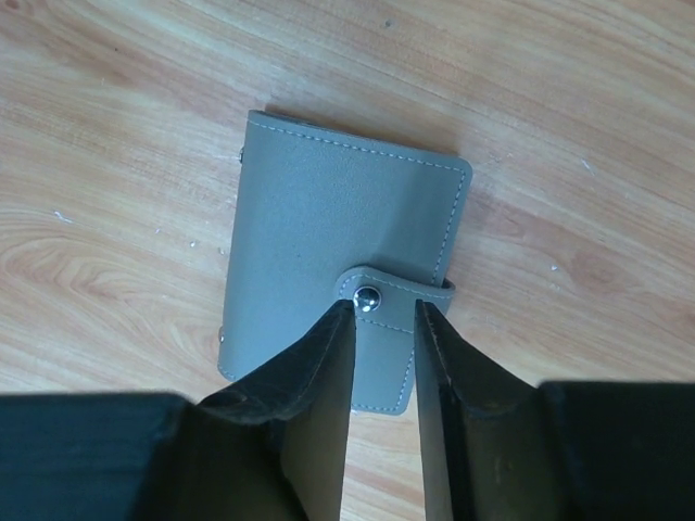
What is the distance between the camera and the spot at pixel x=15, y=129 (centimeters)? Depth: 18.0 centimeters.
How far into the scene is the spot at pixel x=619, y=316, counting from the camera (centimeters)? It's roughly 17.8 centimeters from the lens.
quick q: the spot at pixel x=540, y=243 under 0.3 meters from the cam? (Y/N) Y
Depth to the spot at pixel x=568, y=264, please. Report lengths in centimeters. It's about 17.3 centimeters away.
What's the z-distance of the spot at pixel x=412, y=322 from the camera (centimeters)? Approximately 17.1 centimeters.
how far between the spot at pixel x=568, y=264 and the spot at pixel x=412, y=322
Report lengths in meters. 0.065 meters
